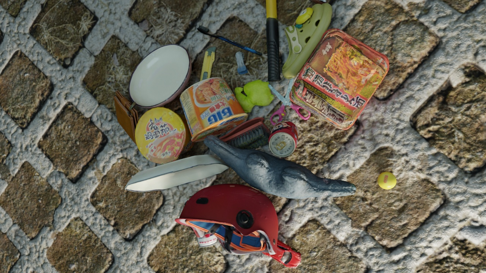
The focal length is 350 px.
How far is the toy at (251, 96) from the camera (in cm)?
87.6
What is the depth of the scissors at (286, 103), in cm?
84.2
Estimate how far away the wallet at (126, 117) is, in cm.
91.6
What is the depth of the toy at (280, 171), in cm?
81.7
